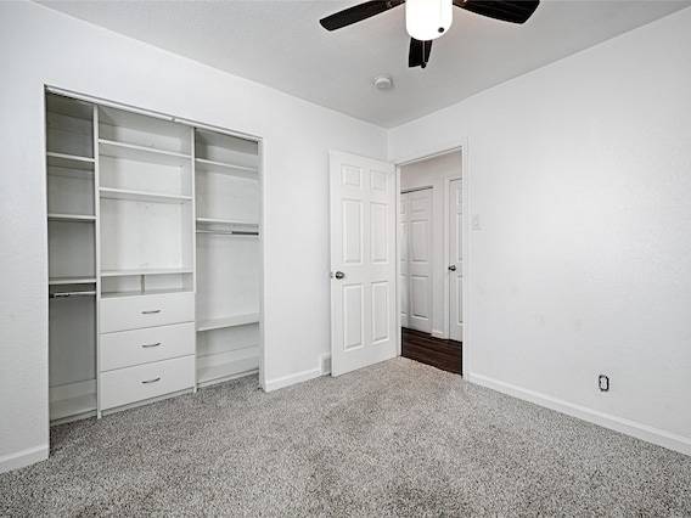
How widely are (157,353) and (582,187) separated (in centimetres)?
331

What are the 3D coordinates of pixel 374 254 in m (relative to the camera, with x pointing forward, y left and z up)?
(3.53, -0.30, 0.04)

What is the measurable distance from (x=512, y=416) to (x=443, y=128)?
8.20 ft

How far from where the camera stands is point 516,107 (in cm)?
267

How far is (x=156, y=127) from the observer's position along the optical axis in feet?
9.20

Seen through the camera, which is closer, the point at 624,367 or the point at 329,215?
the point at 624,367

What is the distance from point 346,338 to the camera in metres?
3.31

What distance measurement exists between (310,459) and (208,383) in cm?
150

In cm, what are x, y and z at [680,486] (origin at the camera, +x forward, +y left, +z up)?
(163, -164, -112)

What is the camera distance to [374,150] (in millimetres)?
3699

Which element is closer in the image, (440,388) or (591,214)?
(591,214)

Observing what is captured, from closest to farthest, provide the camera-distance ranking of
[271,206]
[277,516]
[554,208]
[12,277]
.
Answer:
1. [277,516]
2. [12,277]
3. [554,208]
4. [271,206]

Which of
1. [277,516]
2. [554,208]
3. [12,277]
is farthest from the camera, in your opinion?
[554,208]

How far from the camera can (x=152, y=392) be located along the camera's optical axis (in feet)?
8.82

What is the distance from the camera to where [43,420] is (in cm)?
203

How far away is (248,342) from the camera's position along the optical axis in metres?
3.63

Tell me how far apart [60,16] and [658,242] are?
3.74 meters

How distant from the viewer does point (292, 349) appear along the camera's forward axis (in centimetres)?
309

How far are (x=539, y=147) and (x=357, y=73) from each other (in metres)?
1.49

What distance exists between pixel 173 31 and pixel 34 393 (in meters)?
2.27

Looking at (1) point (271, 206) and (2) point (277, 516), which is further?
(1) point (271, 206)

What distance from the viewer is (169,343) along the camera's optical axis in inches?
109

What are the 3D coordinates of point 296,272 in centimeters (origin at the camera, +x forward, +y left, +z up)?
(312, 43, -13)
